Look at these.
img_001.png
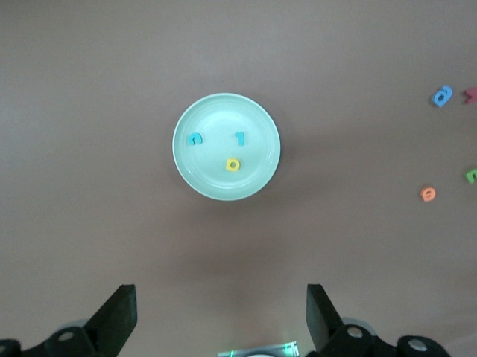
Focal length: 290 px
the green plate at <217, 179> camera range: 561 mm
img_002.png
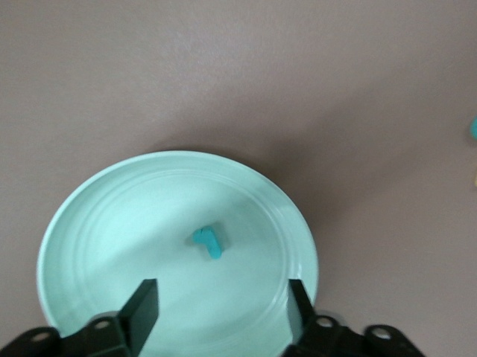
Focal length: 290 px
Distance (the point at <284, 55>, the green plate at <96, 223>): 181 mm
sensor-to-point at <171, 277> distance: 229 mm
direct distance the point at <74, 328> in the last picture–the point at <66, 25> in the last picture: 213 mm
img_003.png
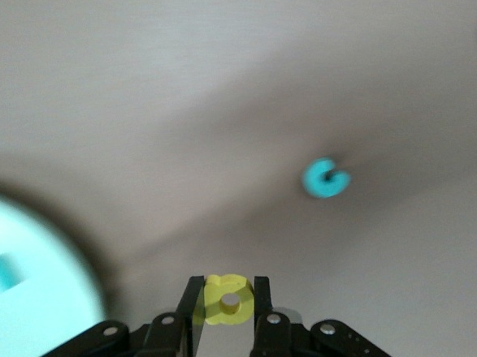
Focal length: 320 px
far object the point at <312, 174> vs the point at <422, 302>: the point at <422, 302>
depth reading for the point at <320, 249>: 223 mm
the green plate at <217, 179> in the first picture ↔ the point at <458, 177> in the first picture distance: 468 mm
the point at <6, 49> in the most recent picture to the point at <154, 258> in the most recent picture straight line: 160 mm
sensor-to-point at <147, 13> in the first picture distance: 489 mm
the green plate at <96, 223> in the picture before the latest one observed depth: 208 mm
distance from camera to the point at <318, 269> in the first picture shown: 619 mm
